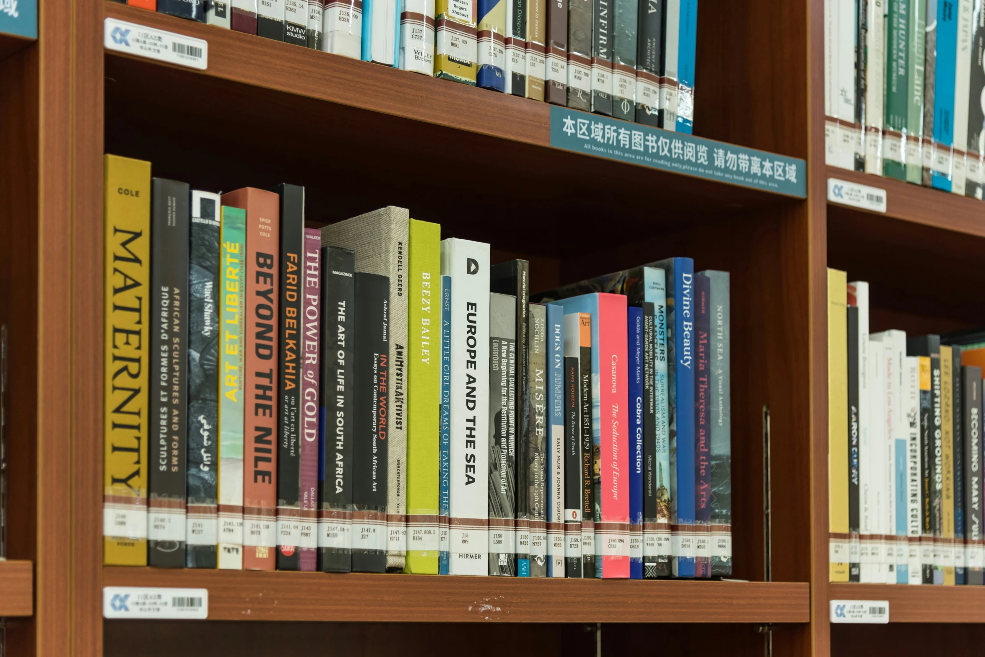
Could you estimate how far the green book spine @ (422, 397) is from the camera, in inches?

approx. 55.1 in

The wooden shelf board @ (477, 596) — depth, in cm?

approx. 138.4 cm

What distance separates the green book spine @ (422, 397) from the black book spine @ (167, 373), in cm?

approx. 22.6 cm

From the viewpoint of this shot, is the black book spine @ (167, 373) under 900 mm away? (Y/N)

N

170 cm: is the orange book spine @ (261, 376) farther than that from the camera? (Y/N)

N

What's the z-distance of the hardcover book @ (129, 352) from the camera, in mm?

approx. 1257 mm

